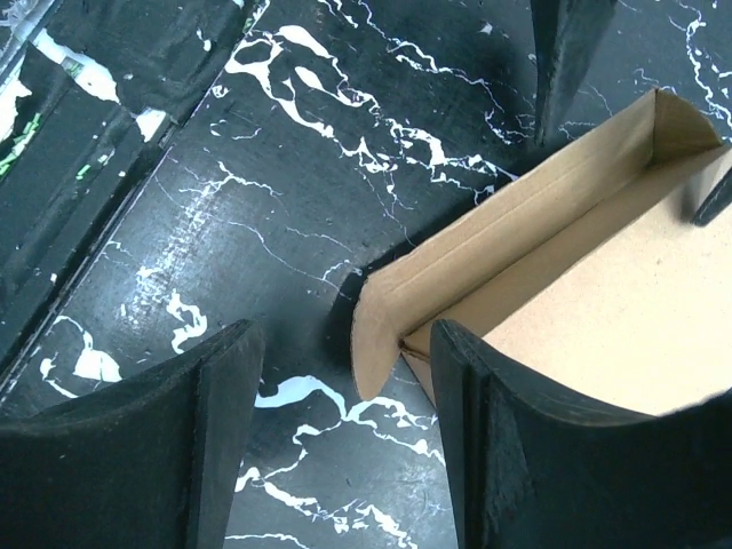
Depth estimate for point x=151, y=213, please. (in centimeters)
20.2cm.
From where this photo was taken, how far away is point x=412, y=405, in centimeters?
22.5cm.
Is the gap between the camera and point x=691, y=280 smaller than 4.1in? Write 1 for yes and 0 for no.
0
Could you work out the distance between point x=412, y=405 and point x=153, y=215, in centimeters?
15.2cm.
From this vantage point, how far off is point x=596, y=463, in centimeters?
5.1cm.
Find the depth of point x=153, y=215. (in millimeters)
202mm.
